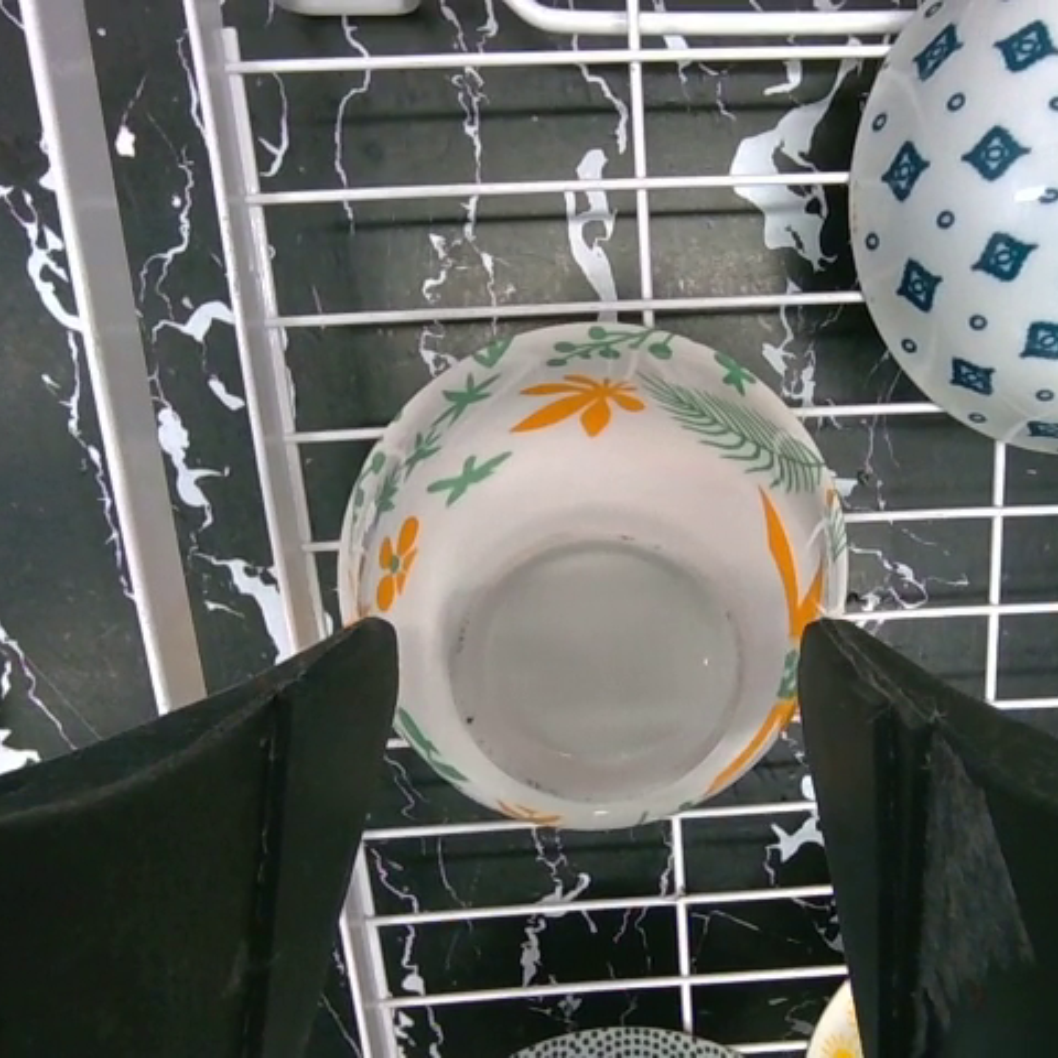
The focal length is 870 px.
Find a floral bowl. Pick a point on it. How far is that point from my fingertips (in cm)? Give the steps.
Where the fingertips would meet: at (597, 634), depth ≈ 14.9 cm
Floral bowl: at (591, 530), depth ≈ 15.4 cm
Ahead = object depth − fingertip depth = 15.4 − 14.9 = 0.5 cm
Right of the fingertips ≈ -0.1 cm
Down from the fingertips ≈ -1.8 cm
Total distance = √(ahead² + right² + down²) = √(0.5² + (-0.1)² + (-1.8)²) = 1.9 cm
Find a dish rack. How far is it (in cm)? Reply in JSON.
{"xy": [616, 38], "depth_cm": 22.3}
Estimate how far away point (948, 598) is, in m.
0.265
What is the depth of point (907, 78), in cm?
17.4
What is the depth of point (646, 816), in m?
0.175
